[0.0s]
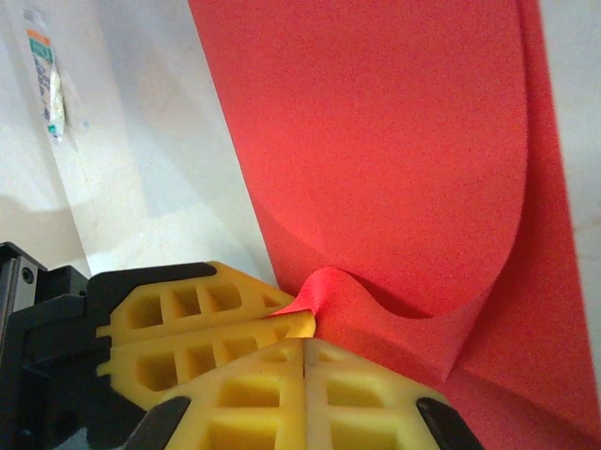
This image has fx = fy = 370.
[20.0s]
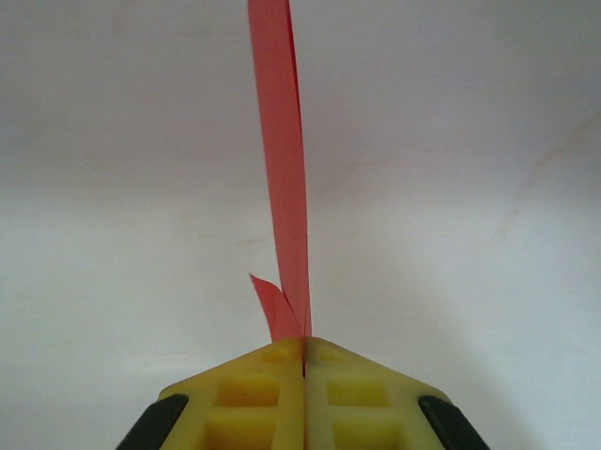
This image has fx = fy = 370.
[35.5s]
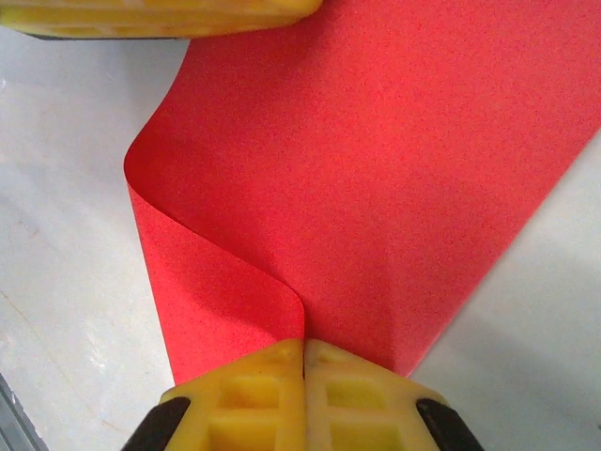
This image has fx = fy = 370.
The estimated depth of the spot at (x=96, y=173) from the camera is 0.142m.
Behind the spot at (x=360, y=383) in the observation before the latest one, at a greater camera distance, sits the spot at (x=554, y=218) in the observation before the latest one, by 0.157m.
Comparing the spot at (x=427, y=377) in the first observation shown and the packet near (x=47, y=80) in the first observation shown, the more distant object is the packet near (x=47, y=80) in the first observation shown.
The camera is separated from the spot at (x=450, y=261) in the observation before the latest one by 0.232m.
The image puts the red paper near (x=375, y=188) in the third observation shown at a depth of 0.082m.
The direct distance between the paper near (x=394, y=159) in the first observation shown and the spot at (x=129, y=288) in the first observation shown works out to 0.088m.
